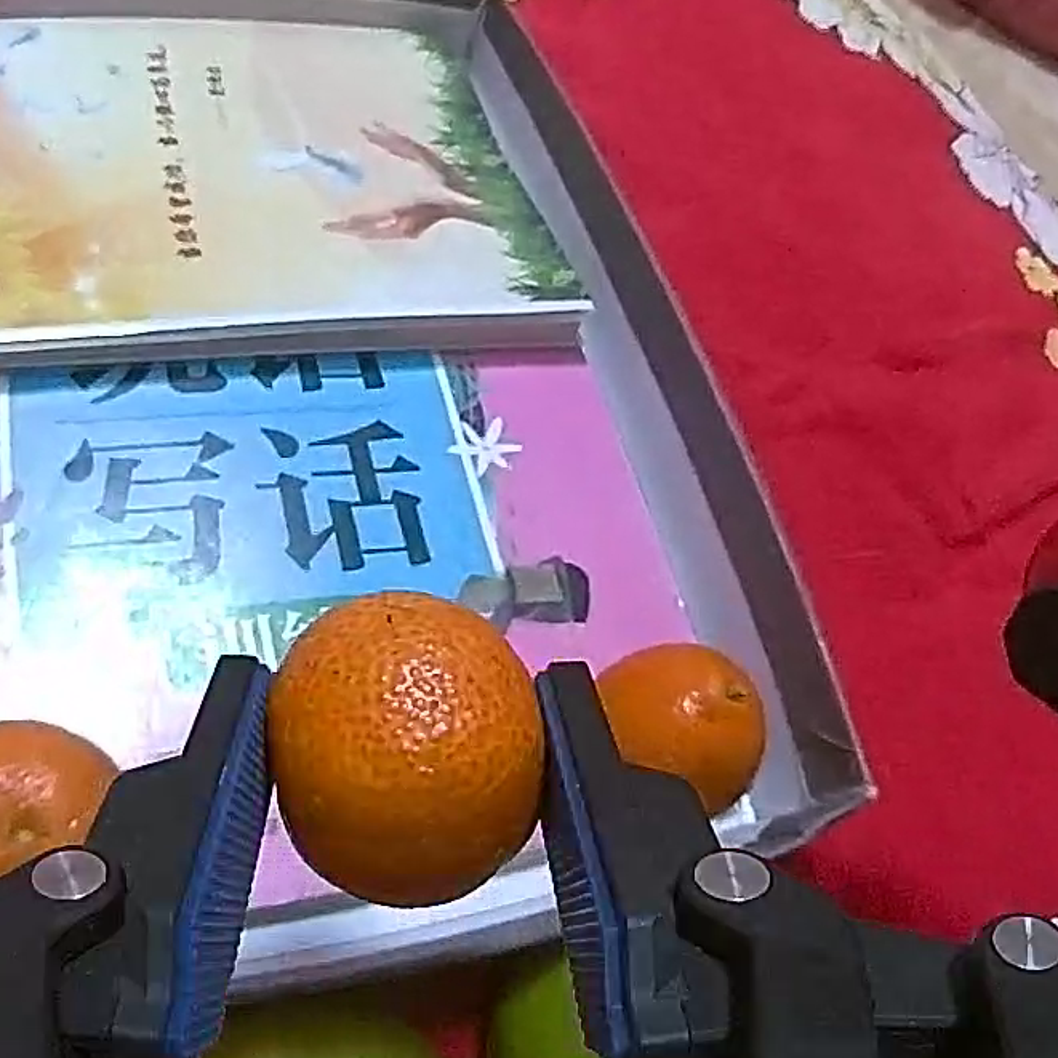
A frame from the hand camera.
To drag the sunflower-covered book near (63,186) away from the centre of the photo, which way should it be pulled, right or left?
Left.
In top-left-origin pixel coordinates, would checking whether the y of the sunflower-covered book is below the y of the orange near (400,721) numerically return true?
Yes.
A box must be placed so both the orange near (400,721) and the sunflower-covered book are to its right in the image. Which one should it sit just beside, the orange near (400,721) or the sunflower-covered book?
The sunflower-covered book.
Suppose a sound pulse were emitted from the camera. Which would it hit sooner, the sunflower-covered book or the orange near (400,721)?
The orange.
